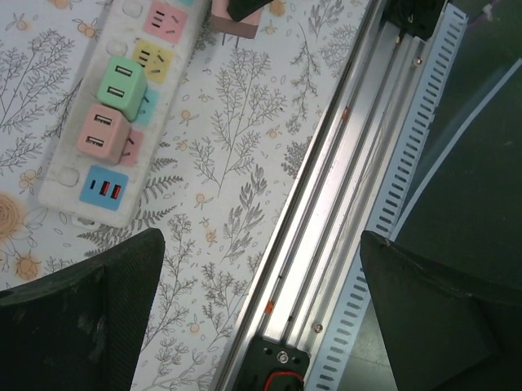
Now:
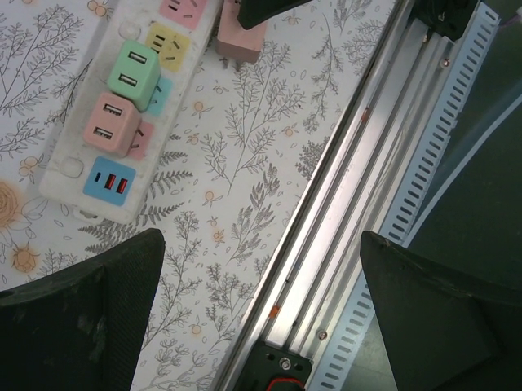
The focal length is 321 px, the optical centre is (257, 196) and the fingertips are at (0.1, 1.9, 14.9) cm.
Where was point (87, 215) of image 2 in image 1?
[85, 222]
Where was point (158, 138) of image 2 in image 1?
[148, 145]
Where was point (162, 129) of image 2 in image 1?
[151, 136]
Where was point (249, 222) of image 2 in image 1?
[239, 222]
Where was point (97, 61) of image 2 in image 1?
[87, 77]
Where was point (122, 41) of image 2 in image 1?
[109, 57]
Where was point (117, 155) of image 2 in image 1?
[109, 163]
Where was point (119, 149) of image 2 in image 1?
[111, 155]
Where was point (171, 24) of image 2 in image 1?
[155, 39]
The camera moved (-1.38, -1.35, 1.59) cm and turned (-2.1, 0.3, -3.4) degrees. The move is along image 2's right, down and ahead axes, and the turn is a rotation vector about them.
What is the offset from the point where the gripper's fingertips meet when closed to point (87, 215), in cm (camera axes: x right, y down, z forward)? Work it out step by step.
Match in image 1: (85, 222)
Lens distortion: small
With the camera's turn undone = (85, 222) rotated by (2.1, -0.3, 3.4) degrees = (82, 200)
Parallax in y = 200 − 215 = -15 px
Pixels from centre = 200 − 196 = 4 px
Depth = (focal length × move down − pixels from centre × move ahead) / parallax = (321 × (-1.35) − 4 × 1.59) / (-15) = (-433.35 − 6.36) / (-15) = -439.71 / (-15) = 29.3 cm
Right of the camera ≈ -15.7 cm
Down from the camera ≈ 1.8 cm
From the fingertips = (right, down, depth) − fingertips = (-15.7, 1.8, 29.3) − (0.1, 1.9, 14.9) = (-15.8, -0.1, 14.4) cm
Is that point where the fingertips would close? no
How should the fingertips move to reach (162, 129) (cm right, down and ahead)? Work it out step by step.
Match in image 1: (151, 136)
Lens distortion: small, but the shift is too small to rely on once the turn is undone
Depth ≈ 27.9 cm
Right of the camera = (x − centre x) × depth / focal length = (162 − 257) × 27.9 / 321 = -8.3 cm
Down from the camera = (y − centre y) × depth / focal length = (129 − 196) × 27.9 / 321 = -5.8 cm
From the fingertips = (right, down, depth) − fingertips = (-8.3, -5.8, 27.9) − (0.1, 1.9, 14.9) = (-8.4, -7.7, 13.0) cm
Is that point where the fingertips would close? no
